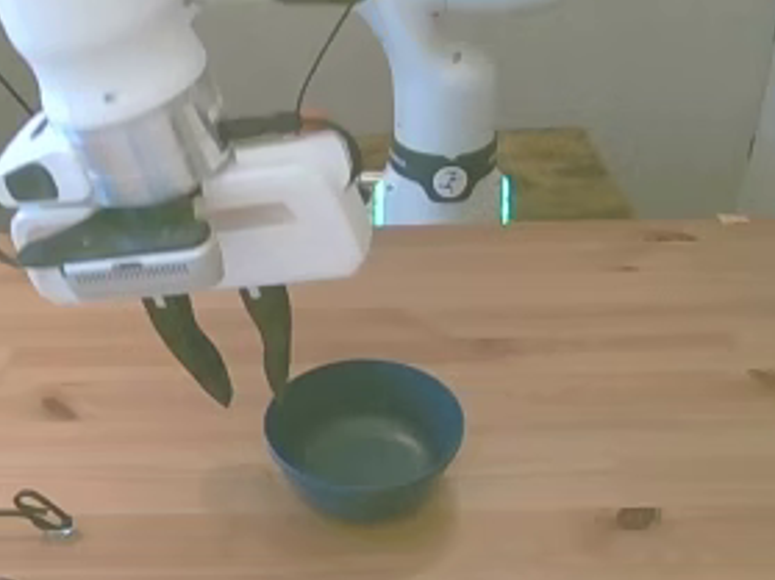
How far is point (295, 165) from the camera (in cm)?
54.8
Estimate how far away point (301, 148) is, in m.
0.554
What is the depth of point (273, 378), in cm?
66.2
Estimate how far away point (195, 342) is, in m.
0.657
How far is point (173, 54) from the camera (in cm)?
52.5
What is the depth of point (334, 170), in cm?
55.9
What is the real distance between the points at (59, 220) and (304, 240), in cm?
14.0
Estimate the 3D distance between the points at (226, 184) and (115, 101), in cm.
7.6
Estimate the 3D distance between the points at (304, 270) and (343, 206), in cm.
4.4
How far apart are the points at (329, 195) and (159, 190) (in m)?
0.086
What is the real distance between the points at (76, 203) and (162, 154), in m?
0.071
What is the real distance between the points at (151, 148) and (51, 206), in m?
0.085
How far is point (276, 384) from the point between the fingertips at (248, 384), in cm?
2.8
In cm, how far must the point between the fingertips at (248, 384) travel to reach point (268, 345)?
5.2
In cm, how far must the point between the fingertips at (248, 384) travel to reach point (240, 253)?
12.3
